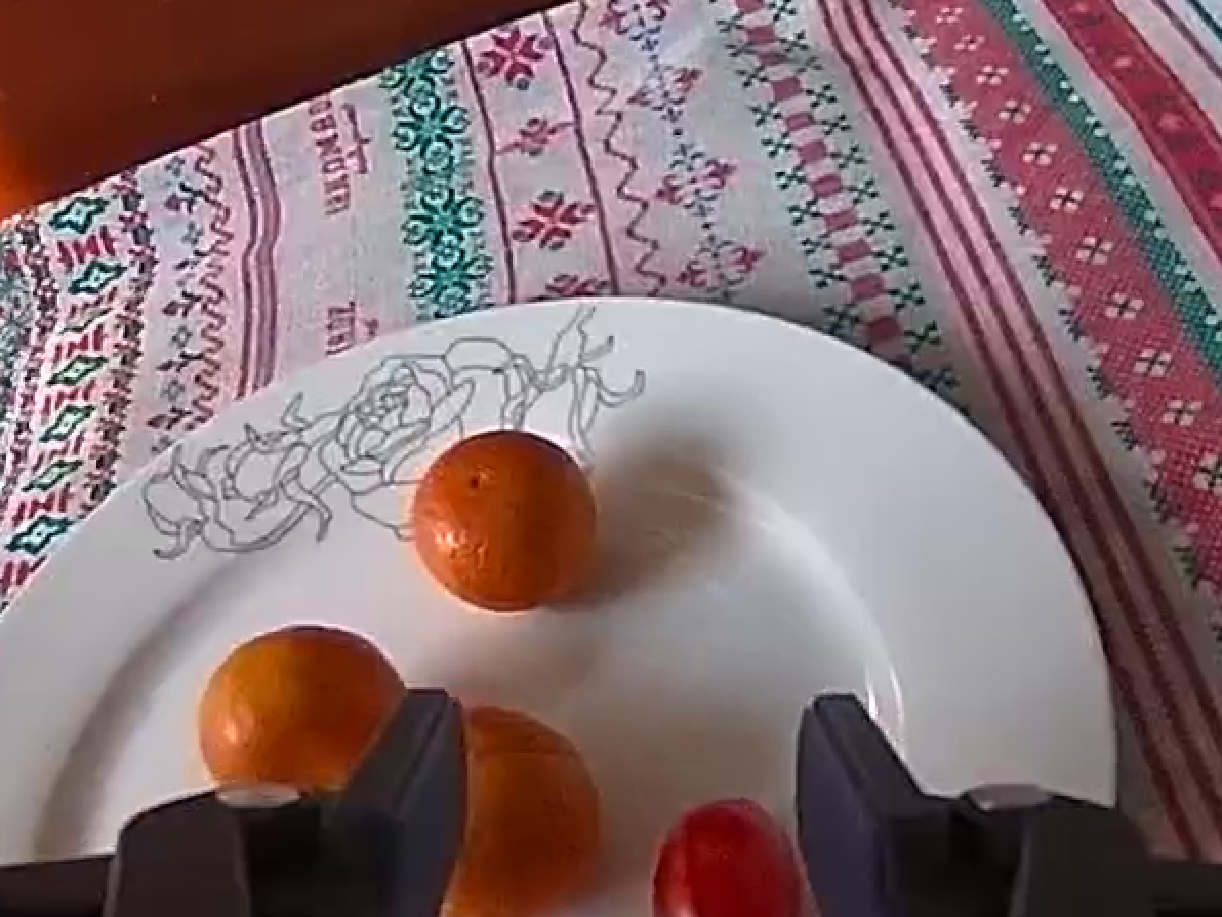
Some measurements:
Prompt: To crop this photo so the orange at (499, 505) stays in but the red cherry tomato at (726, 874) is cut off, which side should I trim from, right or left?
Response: right

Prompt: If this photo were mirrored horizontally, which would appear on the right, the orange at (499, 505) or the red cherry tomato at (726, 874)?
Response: the orange

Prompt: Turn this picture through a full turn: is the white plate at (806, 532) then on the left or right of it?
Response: right

